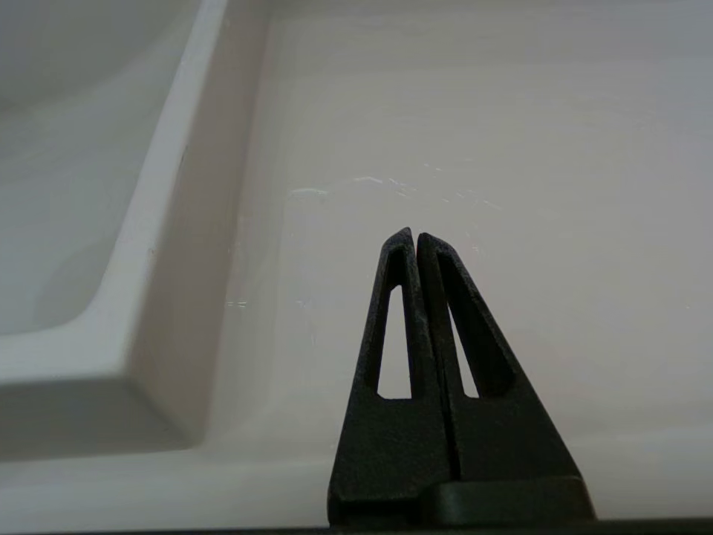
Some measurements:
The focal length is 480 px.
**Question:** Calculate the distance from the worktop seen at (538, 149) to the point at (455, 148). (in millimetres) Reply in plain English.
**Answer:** That's roughly 48 millimeters.

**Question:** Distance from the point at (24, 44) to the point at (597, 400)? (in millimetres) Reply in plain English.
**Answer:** About 454 millimeters, straight-line.

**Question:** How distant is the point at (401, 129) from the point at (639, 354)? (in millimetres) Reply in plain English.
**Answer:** About 180 millimeters, straight-line.

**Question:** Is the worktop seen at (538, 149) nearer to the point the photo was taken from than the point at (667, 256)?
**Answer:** nope

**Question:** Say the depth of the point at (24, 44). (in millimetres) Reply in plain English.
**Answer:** Roughly 376 millimeters from the viewpoint.

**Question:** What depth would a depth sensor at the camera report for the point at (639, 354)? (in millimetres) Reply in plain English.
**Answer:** Its depth is about 191 millimeters.

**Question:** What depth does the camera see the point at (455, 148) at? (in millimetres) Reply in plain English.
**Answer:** 276 millimeters or so.

